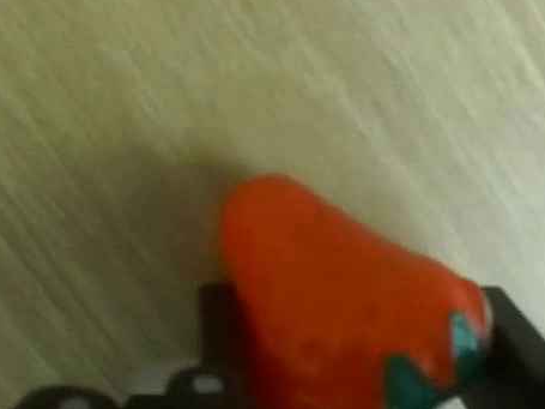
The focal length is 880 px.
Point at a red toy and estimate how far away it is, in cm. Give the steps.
Pixel: (350, 299)
Endpoints: (224, 273), (446, 399)
Apparent size = √((446 - 224)² + (399 - 273)²) = 255 px
Actual size ≈ 4.3 cm
Distance from the camera = focal length × actual size / apparent size = 880 × 4.3 / 255 = 14.8 cm
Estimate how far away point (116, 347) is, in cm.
16.8
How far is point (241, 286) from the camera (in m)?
0.15
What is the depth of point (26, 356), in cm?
16.5
